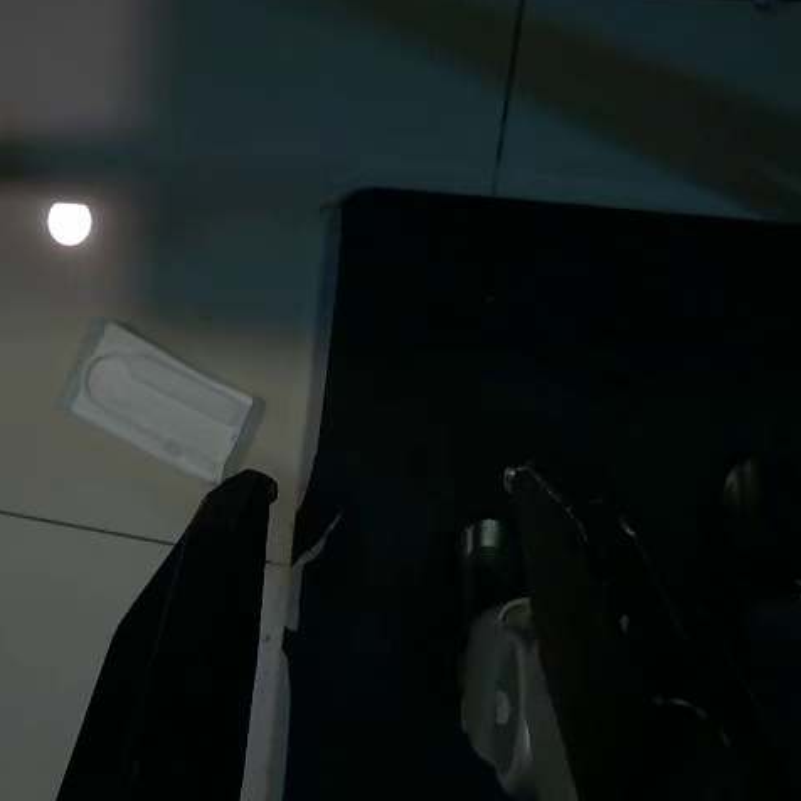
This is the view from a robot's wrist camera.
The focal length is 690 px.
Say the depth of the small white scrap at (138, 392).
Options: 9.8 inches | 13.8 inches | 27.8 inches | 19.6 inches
27.8 inches
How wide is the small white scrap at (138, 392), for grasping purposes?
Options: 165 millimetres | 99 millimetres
99 millimetres
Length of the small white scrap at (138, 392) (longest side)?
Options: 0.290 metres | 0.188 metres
0.188 metres
